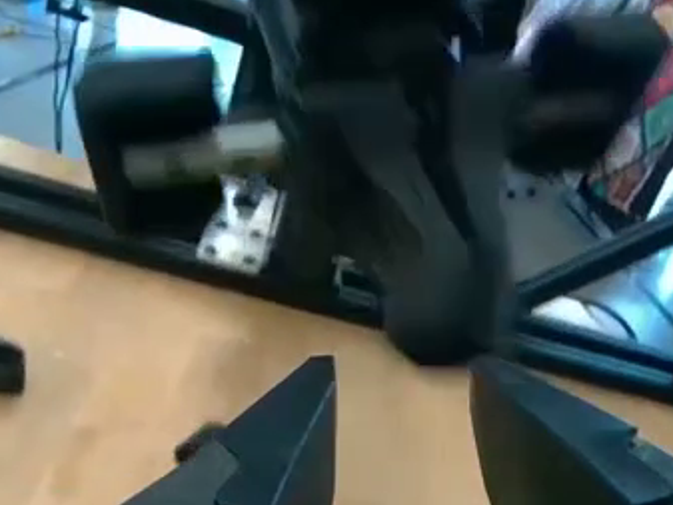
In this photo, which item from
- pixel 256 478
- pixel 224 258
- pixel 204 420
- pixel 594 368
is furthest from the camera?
pixel 594 368

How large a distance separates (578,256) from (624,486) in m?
0.48

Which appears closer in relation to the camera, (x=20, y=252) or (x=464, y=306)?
(x=464, y=306)

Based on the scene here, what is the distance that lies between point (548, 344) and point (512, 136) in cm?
39.4

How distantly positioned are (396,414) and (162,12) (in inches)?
33.86

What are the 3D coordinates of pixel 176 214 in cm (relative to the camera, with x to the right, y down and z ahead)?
(-5.2, -1.2, 21.1)

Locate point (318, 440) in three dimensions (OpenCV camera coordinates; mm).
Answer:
(-2, 24, 80)

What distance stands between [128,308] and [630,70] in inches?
13.49

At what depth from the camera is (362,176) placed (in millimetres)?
184

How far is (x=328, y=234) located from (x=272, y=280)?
0.29 metres

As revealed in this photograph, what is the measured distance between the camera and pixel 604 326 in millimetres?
638

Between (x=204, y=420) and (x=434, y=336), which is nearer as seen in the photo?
(x=434, y=336)

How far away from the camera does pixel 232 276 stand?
19.67 inches

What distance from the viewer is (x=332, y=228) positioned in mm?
212

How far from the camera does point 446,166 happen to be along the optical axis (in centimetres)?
18.7

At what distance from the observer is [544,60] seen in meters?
0.22

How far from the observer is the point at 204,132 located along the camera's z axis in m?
0.19

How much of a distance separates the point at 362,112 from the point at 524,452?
0.12 metres

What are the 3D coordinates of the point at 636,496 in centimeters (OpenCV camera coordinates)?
(2.9, 2.3, 6.1)

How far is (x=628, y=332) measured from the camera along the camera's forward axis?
640mm

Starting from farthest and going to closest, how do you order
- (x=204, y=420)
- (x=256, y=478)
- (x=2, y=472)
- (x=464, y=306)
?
(x=204, y=420) → (x=2, y=472) → (x=464, y=306) → (x=256, y=478)

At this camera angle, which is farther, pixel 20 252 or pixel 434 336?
pixel 20 252

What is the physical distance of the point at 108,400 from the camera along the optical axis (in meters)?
0.35
